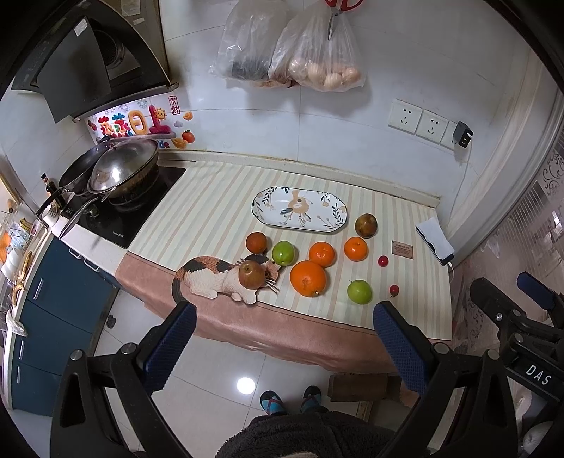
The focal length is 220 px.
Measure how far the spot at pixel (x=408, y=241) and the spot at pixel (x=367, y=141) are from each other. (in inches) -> Around 12.9 in
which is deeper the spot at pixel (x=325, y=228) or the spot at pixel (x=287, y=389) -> The spot at pixel (x=287, y=389)
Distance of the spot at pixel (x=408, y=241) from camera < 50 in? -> Yep
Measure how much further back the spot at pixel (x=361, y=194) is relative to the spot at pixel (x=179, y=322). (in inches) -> Around 23.4 in
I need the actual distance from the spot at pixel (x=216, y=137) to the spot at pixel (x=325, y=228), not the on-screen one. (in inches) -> Around 20.2 in
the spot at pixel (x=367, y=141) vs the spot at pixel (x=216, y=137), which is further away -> The spot at pixel (x=216, y=137)
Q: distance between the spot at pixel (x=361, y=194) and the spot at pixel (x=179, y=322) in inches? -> Around 27.6 in
